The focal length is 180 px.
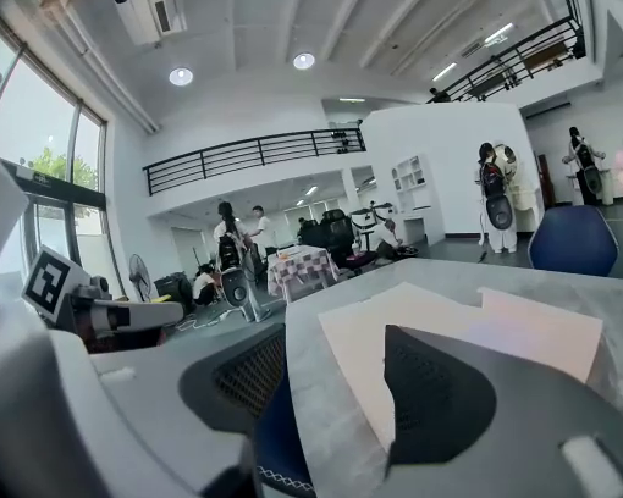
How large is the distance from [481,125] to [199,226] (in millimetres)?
8801

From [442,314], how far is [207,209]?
6440 mm

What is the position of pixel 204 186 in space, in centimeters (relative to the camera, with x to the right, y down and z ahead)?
(-261.9, -147.7, 407.0)

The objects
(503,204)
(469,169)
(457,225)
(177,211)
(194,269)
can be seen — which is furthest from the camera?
(194,269)

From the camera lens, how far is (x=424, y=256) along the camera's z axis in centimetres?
275.3

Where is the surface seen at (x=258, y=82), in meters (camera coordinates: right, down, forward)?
(-1.704, -4.827, 4.178)

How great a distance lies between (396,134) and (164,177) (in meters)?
5.899

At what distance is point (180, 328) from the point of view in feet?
8.932

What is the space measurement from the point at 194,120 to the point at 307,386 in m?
6.111

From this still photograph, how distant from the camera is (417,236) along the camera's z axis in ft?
12.230

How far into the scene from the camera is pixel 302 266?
181.9cm

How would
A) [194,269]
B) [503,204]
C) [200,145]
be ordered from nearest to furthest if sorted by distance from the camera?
[503,204] → [200,145] → [194,269]

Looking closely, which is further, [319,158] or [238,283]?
[319,158]

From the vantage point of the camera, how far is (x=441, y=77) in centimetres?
446.0

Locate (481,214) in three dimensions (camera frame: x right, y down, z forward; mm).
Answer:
(2684, -520, 2180)

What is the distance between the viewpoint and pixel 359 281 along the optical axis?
29.65 inches

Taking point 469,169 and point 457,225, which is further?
point 457,225

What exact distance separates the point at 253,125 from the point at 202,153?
1.537m

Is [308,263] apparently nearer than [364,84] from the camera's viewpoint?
Yes

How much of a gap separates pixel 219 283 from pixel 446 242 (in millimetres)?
4814

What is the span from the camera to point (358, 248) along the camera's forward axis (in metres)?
2.491

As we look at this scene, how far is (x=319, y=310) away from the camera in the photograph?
1.950 ft

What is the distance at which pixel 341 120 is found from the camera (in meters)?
5.848
